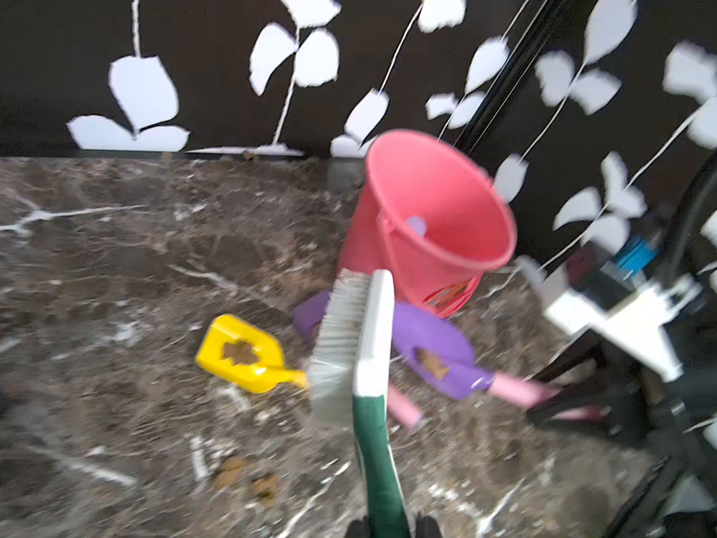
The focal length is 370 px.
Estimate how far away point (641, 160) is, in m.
0.658
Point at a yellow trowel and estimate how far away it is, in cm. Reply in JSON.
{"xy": [239, 352], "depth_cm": 41.3}
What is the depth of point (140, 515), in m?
0.316
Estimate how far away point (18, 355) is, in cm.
33.3
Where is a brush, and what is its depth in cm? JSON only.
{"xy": [350, 356], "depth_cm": 13.3}
